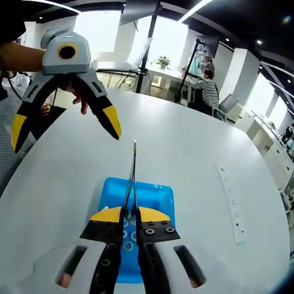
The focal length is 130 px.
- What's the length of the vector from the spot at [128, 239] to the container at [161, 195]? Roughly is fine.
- 10 centimetres
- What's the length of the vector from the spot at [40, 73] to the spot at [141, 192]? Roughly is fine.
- 28 centimetres
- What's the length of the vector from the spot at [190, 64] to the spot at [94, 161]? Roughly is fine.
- 187 centimetres
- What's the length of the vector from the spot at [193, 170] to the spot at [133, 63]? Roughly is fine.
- 78 centimetres
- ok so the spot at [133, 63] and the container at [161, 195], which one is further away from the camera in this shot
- the spot at [133, 63]
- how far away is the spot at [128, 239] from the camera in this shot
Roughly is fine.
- 18 centimetres
